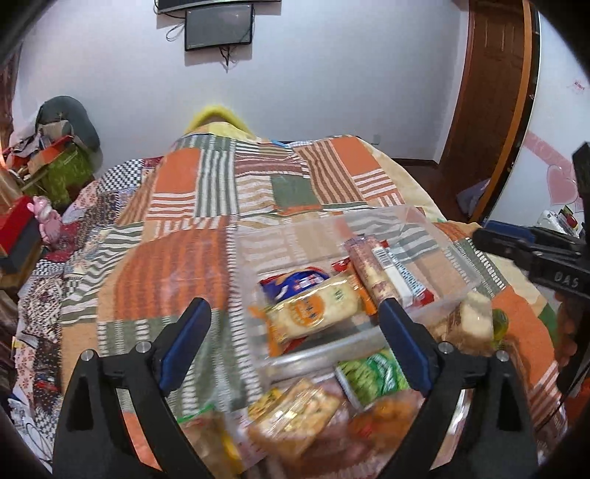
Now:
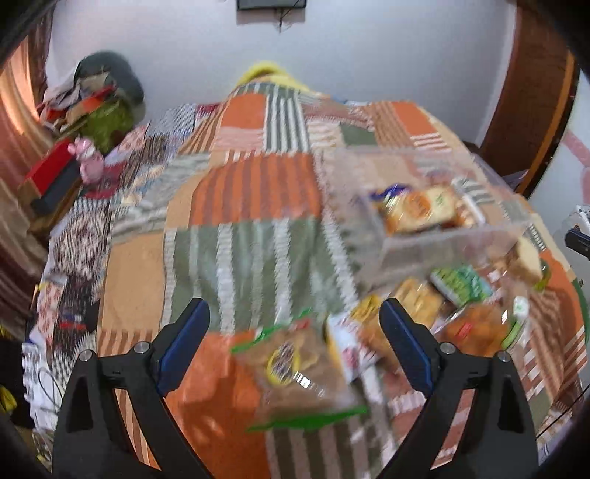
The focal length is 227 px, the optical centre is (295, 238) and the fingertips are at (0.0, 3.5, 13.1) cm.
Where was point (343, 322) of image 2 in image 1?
[241, 418]
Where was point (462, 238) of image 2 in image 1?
[363, 340]
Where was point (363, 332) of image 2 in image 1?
[253, 430]
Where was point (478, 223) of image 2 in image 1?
[402, 298]
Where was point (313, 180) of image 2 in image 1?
[225, 260]
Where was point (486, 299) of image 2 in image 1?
[401, 392]
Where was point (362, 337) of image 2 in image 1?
[253, 435]
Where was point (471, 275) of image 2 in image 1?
[385, 367]
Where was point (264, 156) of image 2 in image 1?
[188, 228]
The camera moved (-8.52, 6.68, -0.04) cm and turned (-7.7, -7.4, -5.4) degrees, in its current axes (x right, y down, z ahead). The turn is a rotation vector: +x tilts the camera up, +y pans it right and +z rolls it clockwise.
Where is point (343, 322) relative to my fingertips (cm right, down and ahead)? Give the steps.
Match in image 1: (241, 418)
Lens distortion: too large to triangulate
Depth by eye ≈ 17.9 cm
Right of the camera ≈ 4.0 cm
Down from the camera ≈ 7.1 cm
From the fingertips = (right, down, depth) − fingertips = (4.0, 7.1, 17.9) − (0.0, 3.5, 13.1) = (4.0, 3.6, 4.8) cm
Between the fingers? no
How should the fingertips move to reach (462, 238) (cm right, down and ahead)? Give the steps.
Match in image 1: (363, 340)
Lens distortion: too large to triangulate
Depth by eye ≈ 17.0 cm
Right of the camera ≈ 15.5 cm
Down from the camera ≈ 0.0 cm
From the fingertips = (right, down, depth) − fingertips = (15.5, 0.0, 17.0) − (0.0, 3.5, 13.1) = (15.5, -3.5, 3.9) cm
Between the fingers? no
